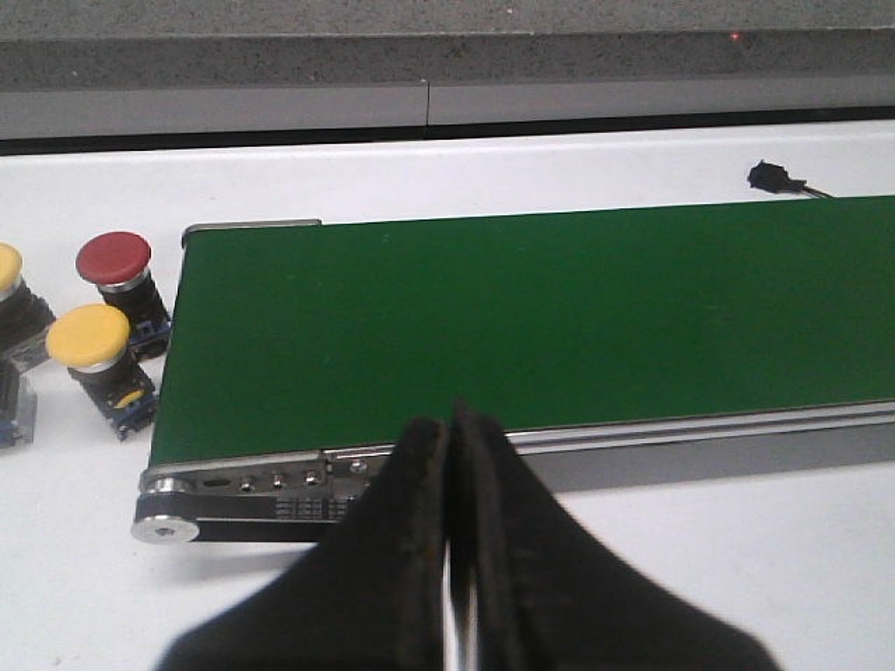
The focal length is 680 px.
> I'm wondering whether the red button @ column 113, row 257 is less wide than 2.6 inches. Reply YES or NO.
YES.
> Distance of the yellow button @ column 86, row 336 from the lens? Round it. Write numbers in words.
Thirteen inches.
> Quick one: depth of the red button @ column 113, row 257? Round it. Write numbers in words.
Fifteen inches.
